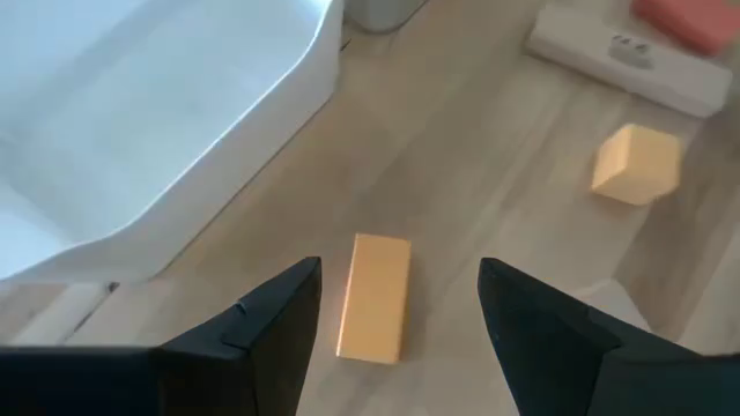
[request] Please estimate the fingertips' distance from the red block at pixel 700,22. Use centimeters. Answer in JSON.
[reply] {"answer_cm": 27.3}
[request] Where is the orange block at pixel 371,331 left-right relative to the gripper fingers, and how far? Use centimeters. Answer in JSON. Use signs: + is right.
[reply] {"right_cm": -1.1}
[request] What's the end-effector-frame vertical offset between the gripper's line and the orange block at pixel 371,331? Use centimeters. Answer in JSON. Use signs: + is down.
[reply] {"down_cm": 5.5}
